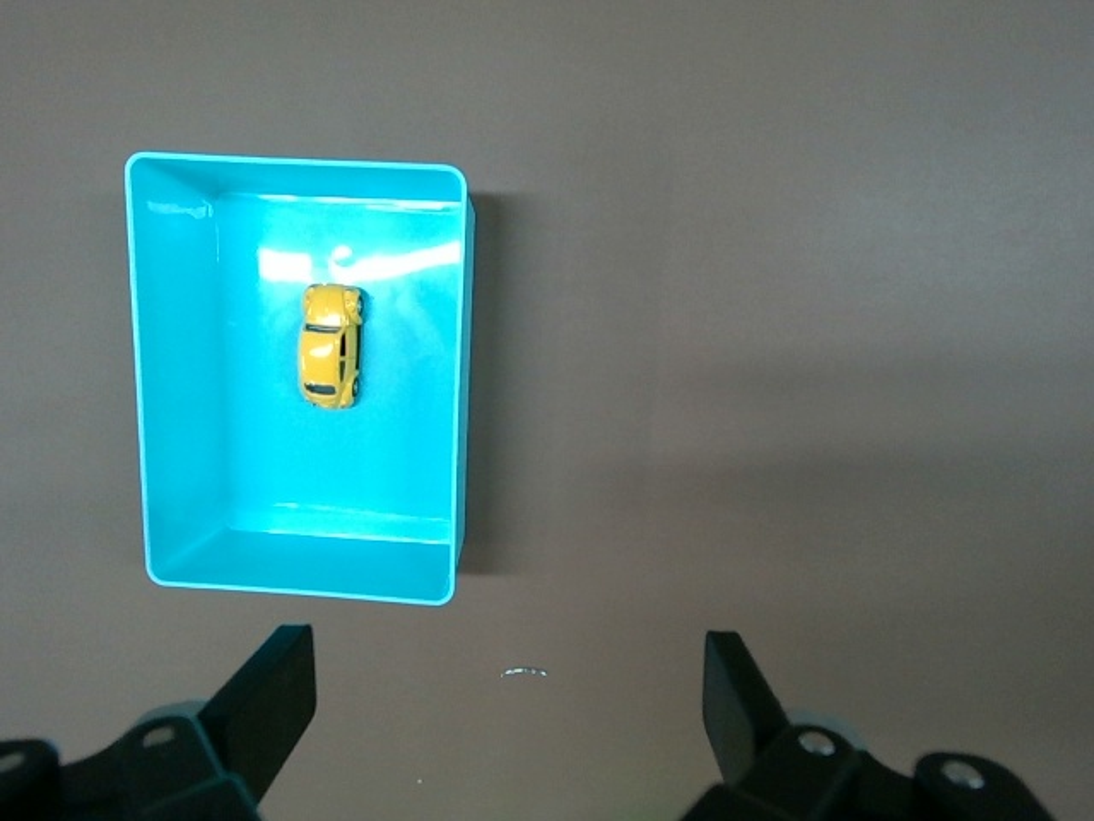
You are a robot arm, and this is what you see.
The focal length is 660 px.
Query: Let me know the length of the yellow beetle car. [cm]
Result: About 10.2 centimetres, I think.
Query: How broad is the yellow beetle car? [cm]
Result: The yellow beetle car: about 4.7 centimetres.
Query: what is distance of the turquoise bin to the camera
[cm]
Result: About 51.4 centimetres.
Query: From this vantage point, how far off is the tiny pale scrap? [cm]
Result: 62.2 centimetres or so.
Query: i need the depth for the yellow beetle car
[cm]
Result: I'd estimate 53.5 centimetres.
